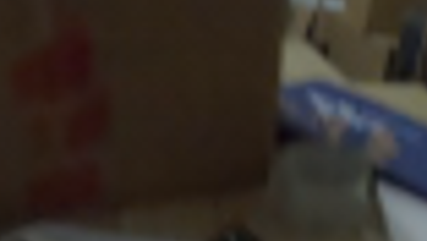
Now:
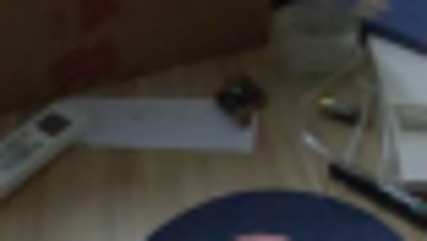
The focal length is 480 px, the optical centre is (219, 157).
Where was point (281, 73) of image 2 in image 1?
[283, 224]
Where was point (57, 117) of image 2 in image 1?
out of view
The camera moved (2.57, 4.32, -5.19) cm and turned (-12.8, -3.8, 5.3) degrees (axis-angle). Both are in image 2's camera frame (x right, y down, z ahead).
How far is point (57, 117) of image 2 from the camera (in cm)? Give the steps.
Match in image 1: out of view, so can't triangulate
Depth by eye ≈ 46.5 cm
